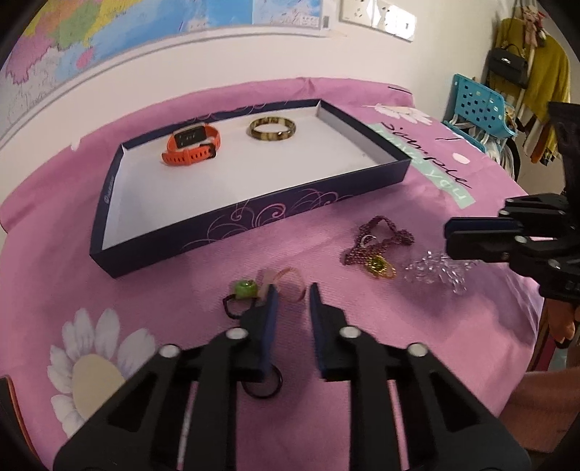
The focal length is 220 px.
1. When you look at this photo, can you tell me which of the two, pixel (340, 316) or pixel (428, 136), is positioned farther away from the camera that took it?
pixel (428, 136)
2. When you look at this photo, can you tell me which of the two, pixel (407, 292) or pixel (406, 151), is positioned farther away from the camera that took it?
pixel (406, 151)
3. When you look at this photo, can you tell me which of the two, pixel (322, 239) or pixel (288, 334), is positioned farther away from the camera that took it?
pixel (322, 239)
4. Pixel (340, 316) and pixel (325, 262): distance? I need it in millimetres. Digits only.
67
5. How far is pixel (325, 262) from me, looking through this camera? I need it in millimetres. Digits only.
154
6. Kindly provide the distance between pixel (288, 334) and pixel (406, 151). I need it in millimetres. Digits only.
283
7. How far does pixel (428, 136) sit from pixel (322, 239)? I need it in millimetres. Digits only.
331
